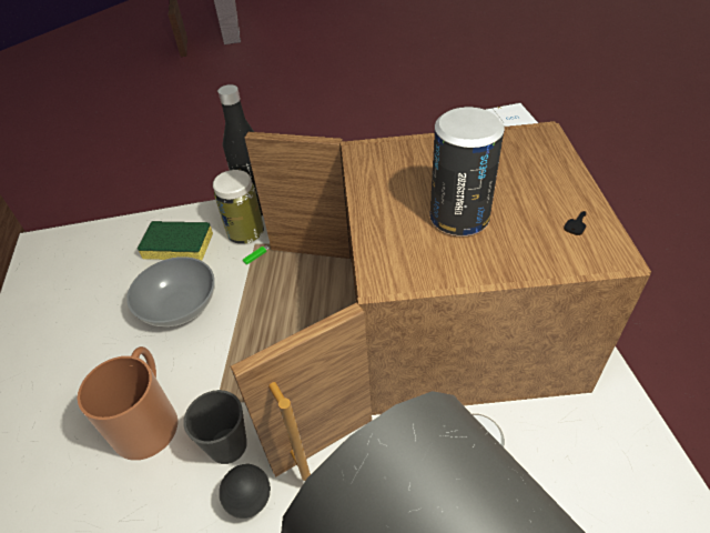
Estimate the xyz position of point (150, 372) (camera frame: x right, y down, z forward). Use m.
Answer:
(-0.239, 0.124, 0.638)

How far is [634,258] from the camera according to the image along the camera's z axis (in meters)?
0.558

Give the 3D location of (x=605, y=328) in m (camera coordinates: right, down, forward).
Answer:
(0.274, 0.068, 0.599)

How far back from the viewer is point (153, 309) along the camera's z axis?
2.735 feet

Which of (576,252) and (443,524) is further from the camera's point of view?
(576,252)

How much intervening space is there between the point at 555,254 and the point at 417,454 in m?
0.415

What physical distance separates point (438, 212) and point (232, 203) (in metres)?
0.398

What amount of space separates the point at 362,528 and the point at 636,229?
211.5 cm

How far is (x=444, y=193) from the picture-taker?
558mm

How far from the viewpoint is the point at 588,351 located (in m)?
0.631

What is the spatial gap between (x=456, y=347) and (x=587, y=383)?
0.671 feet

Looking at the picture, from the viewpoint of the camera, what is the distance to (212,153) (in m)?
2.521

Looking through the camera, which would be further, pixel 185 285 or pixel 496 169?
pixel 185 285

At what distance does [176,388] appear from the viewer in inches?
29.23

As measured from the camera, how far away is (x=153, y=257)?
35.86 inches

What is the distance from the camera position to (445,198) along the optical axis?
561mm

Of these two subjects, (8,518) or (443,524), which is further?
(8,518)

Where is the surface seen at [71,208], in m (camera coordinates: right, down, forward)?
(-1.194, -0.245, 2.304)

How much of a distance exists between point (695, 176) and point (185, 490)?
231.0 centimetres

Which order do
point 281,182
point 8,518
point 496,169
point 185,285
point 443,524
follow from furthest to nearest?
point 185,285, point 281,182, point 8,518, point 496,169, point 443,524

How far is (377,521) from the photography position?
0.634 ft

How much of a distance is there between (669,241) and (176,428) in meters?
1.885

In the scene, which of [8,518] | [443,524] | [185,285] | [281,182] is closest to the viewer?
[443,524]
